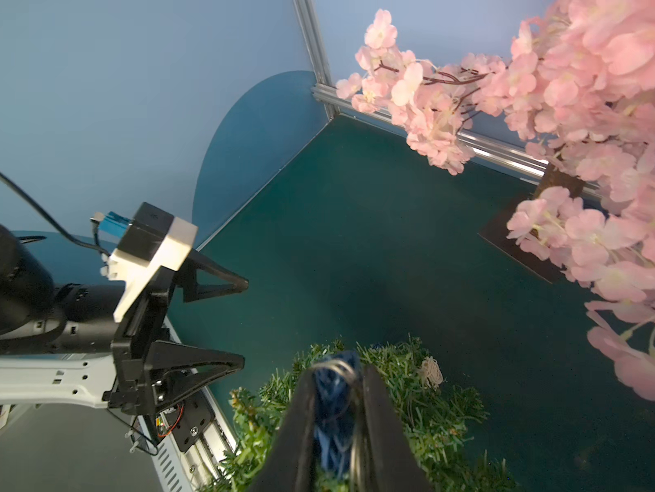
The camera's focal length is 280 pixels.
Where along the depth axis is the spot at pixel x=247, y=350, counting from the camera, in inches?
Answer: 22.8in
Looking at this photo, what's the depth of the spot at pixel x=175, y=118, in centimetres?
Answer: 62.2cm
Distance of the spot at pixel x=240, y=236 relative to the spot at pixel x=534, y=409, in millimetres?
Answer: 681mm
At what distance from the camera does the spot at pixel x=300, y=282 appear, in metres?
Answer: 0.626m
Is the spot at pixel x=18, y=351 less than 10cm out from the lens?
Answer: no
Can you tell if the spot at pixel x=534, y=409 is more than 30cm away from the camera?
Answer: yes
